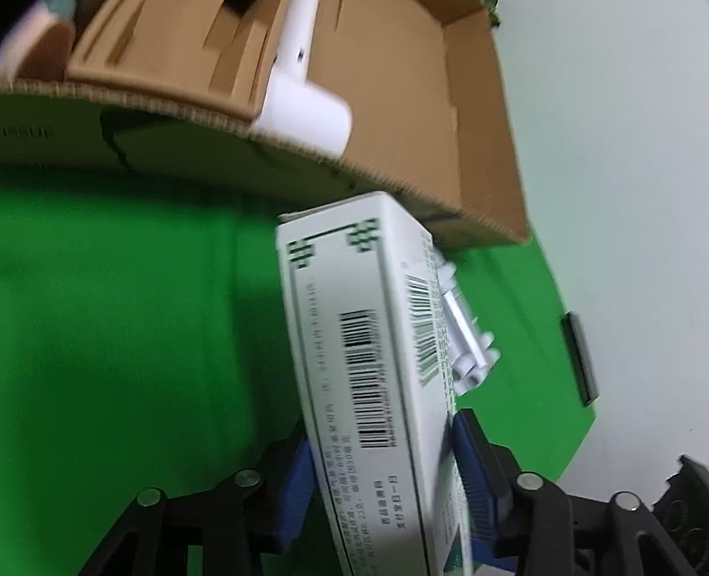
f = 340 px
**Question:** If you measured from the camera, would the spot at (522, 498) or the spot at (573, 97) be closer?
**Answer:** The spot at (522, 498).

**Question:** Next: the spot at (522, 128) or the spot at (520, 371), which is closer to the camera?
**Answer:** The spot at (520, 371).

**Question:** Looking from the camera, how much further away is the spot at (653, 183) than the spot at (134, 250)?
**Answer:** Approximately 328 mm.

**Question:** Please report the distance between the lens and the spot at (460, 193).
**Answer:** Approximately 362 mm.

